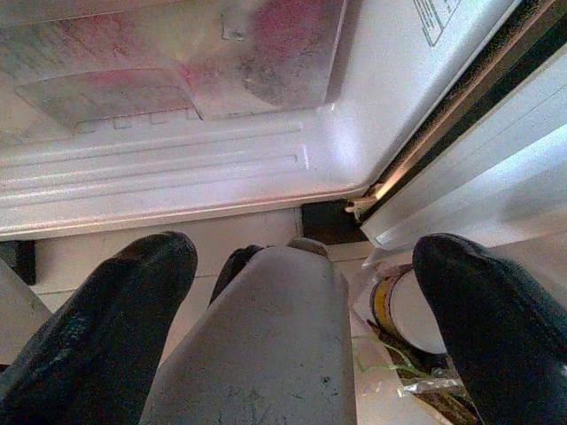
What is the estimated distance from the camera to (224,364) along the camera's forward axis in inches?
3.81

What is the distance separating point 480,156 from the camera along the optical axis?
18.7cm

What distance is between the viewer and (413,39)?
0.760 ft

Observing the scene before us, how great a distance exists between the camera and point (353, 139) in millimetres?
440

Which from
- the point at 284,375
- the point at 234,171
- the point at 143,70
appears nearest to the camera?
the point at 284,375

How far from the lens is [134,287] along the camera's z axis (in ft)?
0.232

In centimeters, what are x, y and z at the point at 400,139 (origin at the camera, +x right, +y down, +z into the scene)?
(9.8, -6.0, 30.7)

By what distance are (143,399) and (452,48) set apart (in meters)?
0.208

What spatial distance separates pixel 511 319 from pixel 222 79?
1.248 feet

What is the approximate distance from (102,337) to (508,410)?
7.6 centimetres

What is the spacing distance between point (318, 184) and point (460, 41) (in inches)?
11.40

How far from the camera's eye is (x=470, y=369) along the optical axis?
0.258ft

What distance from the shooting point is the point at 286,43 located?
1.109 ft

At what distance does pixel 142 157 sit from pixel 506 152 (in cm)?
43.1

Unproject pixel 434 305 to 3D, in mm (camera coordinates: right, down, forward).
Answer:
(39, 25, 94)

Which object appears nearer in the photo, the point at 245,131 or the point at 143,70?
the point at 143,70

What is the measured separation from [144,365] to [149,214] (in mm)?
425

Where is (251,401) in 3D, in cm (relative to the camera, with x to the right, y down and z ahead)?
(-0.9, 4.8, 8.9)

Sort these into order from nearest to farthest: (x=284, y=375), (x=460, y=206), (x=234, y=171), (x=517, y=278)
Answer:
(x=517, y=278) < (x=284, y=375) < (x=460, y=206) < (x=234, y=171)

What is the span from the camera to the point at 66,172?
1.589ft

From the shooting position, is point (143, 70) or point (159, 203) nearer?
point (143, 70)

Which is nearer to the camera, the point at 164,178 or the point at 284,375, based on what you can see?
the point at 284,375

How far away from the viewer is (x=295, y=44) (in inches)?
13.40
